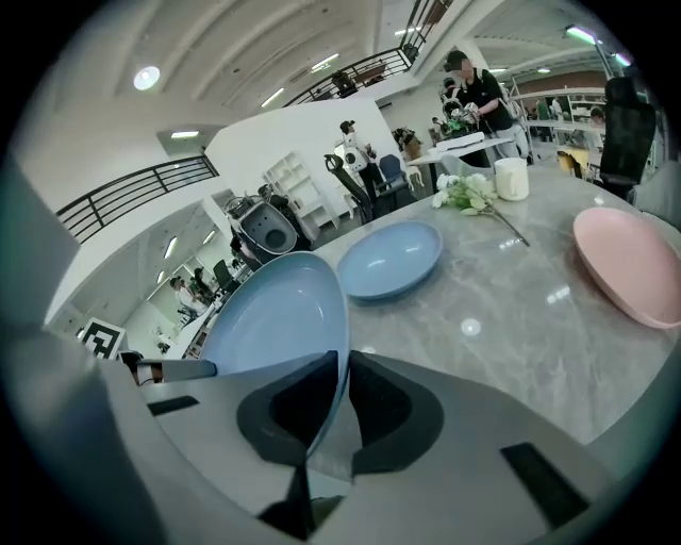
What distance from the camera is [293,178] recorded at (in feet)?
10.38

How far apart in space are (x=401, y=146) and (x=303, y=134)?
9.653 ft

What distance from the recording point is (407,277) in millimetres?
297

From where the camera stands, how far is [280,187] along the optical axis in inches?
130.37

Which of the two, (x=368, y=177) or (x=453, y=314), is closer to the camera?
(x=453, y=314)

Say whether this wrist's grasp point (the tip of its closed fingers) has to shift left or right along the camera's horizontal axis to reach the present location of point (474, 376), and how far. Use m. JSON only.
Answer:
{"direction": "right", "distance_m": 0.151}

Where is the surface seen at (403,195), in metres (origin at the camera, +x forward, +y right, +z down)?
(1.489, 0.622, -0.795)

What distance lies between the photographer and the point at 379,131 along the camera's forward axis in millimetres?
2548

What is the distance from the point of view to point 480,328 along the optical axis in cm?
16.0

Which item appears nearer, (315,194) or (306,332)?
(306,332)

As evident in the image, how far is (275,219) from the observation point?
1177 millimetres

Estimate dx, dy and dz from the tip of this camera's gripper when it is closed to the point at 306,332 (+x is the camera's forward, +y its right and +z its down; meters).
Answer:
(0.043, -0.029, 0.006)

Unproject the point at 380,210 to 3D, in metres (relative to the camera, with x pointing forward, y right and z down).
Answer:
(1.441, 0.354, -0.596)

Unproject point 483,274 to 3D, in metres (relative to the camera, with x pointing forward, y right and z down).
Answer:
(0.206, 0.223, 0.002)

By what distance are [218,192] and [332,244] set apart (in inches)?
169.43

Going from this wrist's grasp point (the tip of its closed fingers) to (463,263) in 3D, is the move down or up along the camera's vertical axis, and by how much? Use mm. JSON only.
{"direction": "up", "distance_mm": 70}

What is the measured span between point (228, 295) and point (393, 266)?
2.71 m

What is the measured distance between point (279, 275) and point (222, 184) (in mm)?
4852

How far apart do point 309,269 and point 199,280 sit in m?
4.19

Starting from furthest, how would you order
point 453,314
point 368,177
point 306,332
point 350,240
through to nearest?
point 368,177 → point 350,240 → point 453,314 → point 306,332

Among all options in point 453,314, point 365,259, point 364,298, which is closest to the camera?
point 453,314

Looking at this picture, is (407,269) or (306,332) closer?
(306,332)

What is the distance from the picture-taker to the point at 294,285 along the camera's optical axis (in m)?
0.18

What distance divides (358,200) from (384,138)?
2494 millimetres

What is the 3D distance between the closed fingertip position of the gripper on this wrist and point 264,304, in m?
0.13

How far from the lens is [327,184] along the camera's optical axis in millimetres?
3227

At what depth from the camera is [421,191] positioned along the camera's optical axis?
2663mm
